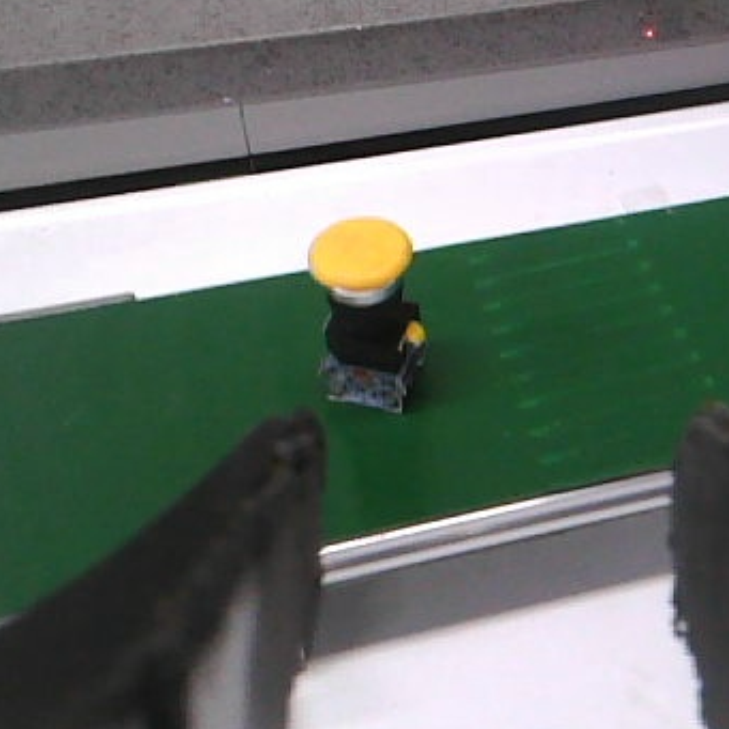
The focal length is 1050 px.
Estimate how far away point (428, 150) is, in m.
0.668
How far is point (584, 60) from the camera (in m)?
0.663
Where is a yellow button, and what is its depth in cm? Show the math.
Position in the image: (360, 255)
Edge pixels: (311, 255), (411, 255)
Size in the image = 411 − 311 = 100 px
Real size ≈ 3.7 cm
Depth = focal length × real size ÷ size in the image = 1050 × 3.7 ÷ 100 = 38.9 cm
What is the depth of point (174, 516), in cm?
9.3
